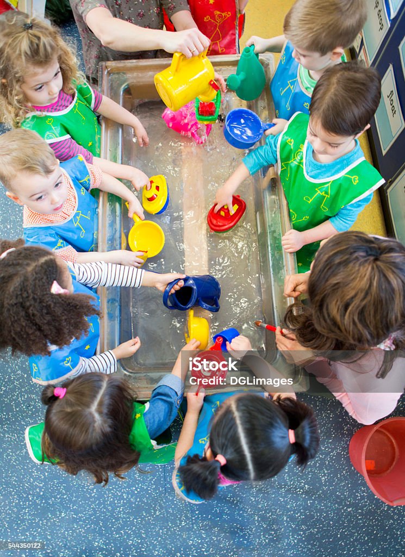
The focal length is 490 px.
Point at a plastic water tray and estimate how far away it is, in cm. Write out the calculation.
Position in the image: (190, 233)
Endpoints: (168, 60), (229, 389)
Span in the image = √((229 - 168)² + (389 - 60)²) = 335 px
Actual span ≈ 102.0 cm
Distance = focal length × actual span / span in the image = 490 × 102.0 / 335 = 149.2 cm
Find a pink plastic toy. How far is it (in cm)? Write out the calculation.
Position in the image: (187, 123)
Endpoints: (164, 109), (207, 136)
Span in the image = √((207 - 164)² + (136 - 109)²) = 51 px
Actual span ≈ 16.2 cm
Distance = focal length × actual span / span in the image = 490 × 16.2 / 51 = 155.6 cm
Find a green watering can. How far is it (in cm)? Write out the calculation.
Position in the image: (247, 75)
Endpoints: (244, 100), (251, 44)
Span in the image = √((251 - 244)² + (100 - 44)²) = 56 px
Actual span ≈ 16.6 cm
Distance = focal length × actual span / span in the image = 490 × 16.6 / 56 = 145.3 cm
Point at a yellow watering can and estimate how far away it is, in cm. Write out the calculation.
Position in the image: (186, 80)
Endpoints: (158, 92), (213, 69)
Span in the image = √((213 - 158)² + (92 - 69)²) = 60 px
Actual span ≈ 15.5 cm
Distance = focal length × actual span / span in the image = 490 × 15.5 / 60 = 126.6 cm
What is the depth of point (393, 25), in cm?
171.2
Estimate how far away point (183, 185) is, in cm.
156.5
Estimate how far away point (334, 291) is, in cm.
105.3
